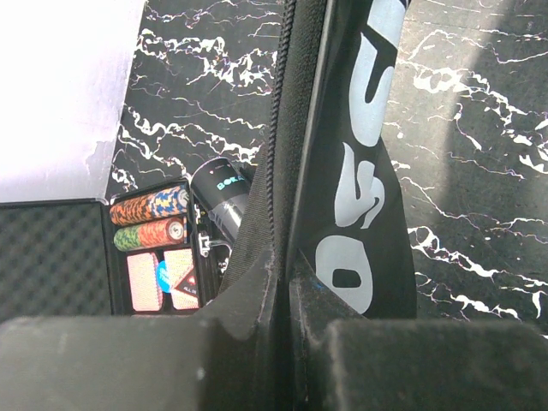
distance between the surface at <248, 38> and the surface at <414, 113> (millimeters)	257
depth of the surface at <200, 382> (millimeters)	33
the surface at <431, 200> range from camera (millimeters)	367
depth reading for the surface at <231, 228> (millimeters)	440
